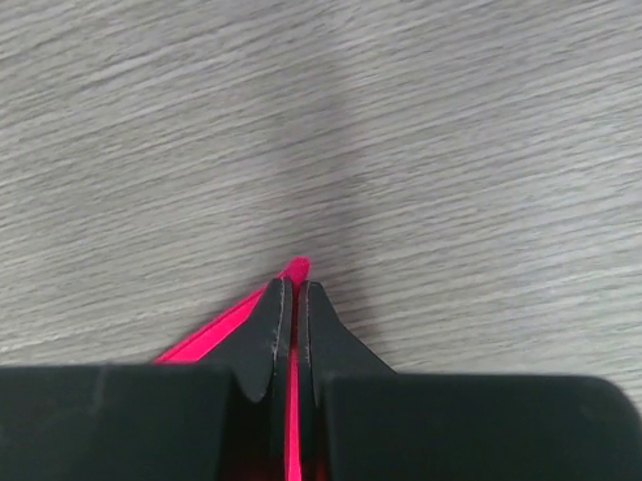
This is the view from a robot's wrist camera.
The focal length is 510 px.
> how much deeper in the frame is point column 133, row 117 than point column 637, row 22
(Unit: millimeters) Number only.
26
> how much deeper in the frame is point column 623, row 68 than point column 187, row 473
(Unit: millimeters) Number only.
114
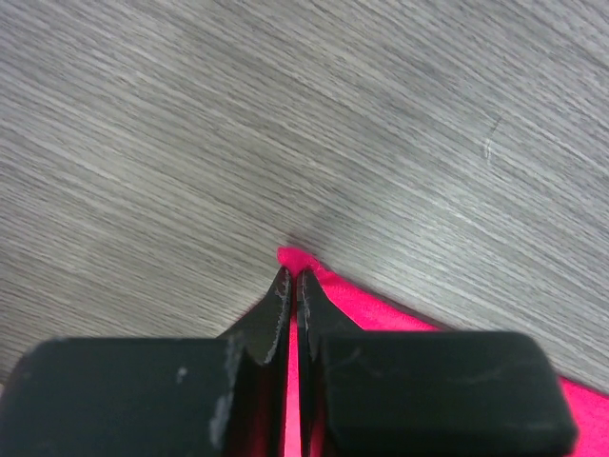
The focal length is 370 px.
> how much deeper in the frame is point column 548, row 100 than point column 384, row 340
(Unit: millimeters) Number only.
96
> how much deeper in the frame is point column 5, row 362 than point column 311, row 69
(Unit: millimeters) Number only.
43
